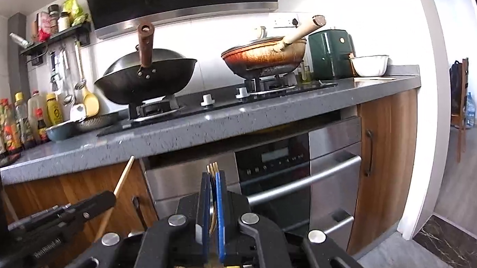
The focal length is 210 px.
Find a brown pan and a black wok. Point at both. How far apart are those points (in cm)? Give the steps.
Brown pan: at (273, 56), depth ≈ 61.1 cm
Black wok: at (148, 73), depth ≈ 54.1 cm
Gap in the image plane ≈ 36.8 cm
Depth gap = 61.1 - 54.1 = 7.0 cm
Total distance = sqrt(gap in the image plane^2 + depth gap^2) = sqrt(36.8^2 + 7.0^2) = 37.5 cm
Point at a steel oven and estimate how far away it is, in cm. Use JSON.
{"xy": [298, 178], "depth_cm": 49.6}
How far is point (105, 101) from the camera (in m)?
0.920
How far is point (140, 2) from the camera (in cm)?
77.4
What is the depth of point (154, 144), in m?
0.398
